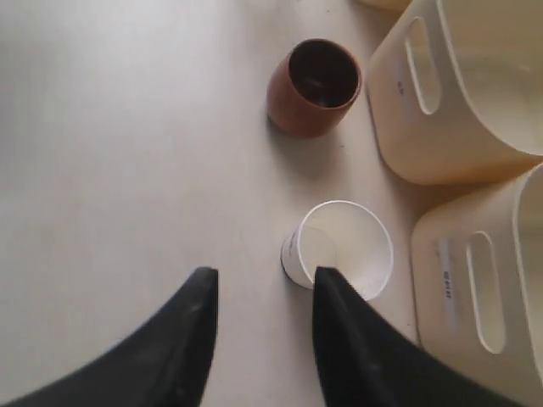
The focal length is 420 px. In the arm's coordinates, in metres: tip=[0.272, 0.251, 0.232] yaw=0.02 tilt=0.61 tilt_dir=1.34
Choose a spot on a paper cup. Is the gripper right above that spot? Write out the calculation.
Paper cup: at (343, 249)
Going straight down, the gripper lands at: (213, 286)
Offset right in the picture ≈ 0.110 m
Offset up in the picture ≈ 0.033 m
Picture right, in the arm's axes = (cos(yaw), sin(yaw)) = (cos(0.02), sin(0.02)) = (1.000, 0.020)
Picture up, in the arm's axes = (-sin(yaw), cos(yaw)) = (-0.020, 1.000)
Move = offset right × picture right + offset up × picture up = 0.110 × (1.000, 0.020) + 0.033 × (-0.020, 1.000) = (0.109, 0.035) m
Target = tip + move = (0.272, 0.251) + (0.109, 0.035) = (0.381, 0.286) m
Length of the move = √(0.109² + 0.035²) = 0.114 m
Lined up (within 0.02 m)? 0.114 ≥ 0.02, so no
